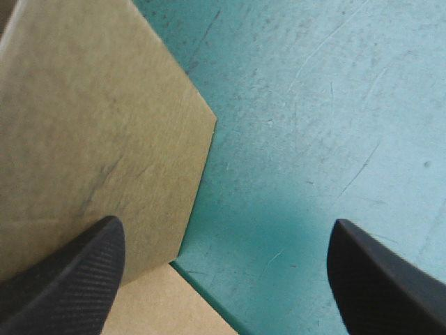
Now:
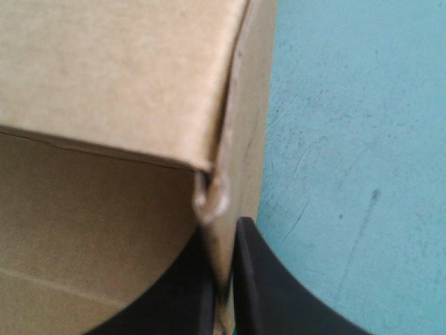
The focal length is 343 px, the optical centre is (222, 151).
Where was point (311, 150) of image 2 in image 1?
[389, 69]
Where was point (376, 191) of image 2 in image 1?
out of view
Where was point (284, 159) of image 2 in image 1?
[349, 82]
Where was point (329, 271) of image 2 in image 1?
[405, 238]
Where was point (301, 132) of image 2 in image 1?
[377, 43]
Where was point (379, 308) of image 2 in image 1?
out of view
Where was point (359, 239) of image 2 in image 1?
out of view
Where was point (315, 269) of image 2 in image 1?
[384, 234]
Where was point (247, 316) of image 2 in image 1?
on the gripper
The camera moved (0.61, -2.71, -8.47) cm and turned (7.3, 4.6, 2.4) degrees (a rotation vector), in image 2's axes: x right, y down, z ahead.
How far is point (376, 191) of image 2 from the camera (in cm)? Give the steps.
In image 1: out of view, so can't triangulate
Depth ~ 31.7 cm
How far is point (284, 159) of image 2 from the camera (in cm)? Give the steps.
In image 1: (349, 82)
Lens distortion: small
Without the rotation = (349, 82) rotated by (-7.3, -4.6, -2.4) degrees = (315, 123)
Parallax in y = 123 - 159 = -36 px
Pixels from centre = 123 - 151 = -28 px
Depth = (focal length * move down - pixels from centre * move ahead) / parallax = (343 * (-2.71) - (-28) * (-8.47)) / (-36) = (-929.53 - 237.16) / (-36) = -1166.69 / (-36) = 32.4 cm
